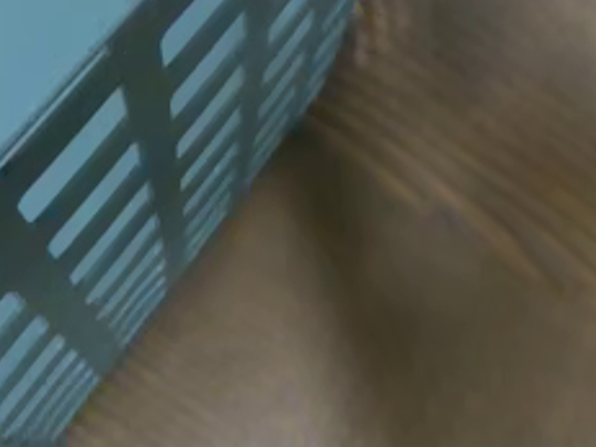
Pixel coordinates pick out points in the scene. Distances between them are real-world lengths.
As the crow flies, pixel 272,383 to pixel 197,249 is six centimetres.
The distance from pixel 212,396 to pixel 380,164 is thirteen centimetres.
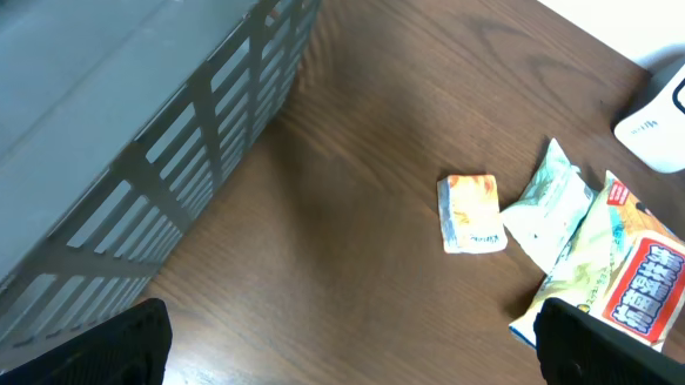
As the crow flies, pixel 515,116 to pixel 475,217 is fifteen centimetres.
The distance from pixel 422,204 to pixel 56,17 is thirty-eight centimetres.
